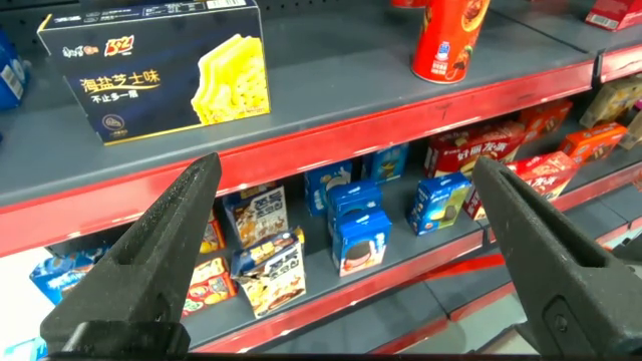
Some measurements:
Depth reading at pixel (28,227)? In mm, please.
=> 254 millimeters
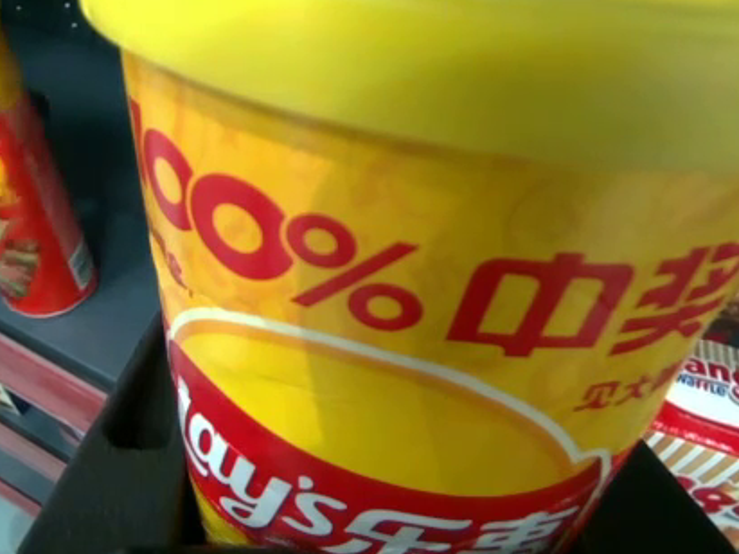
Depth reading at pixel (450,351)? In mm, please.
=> 54 millimeters
